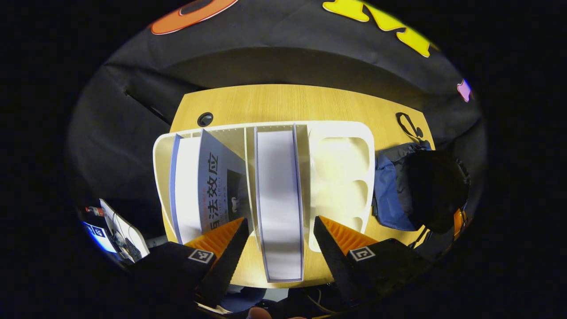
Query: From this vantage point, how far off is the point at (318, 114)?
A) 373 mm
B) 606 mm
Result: A
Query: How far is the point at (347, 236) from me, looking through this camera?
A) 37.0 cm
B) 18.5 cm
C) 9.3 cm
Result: C
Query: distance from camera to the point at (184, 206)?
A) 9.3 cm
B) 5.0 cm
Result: A
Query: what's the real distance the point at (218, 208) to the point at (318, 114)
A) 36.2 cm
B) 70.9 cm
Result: A
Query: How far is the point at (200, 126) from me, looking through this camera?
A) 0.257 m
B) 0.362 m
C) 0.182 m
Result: B
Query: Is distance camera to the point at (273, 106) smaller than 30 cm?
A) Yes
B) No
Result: B
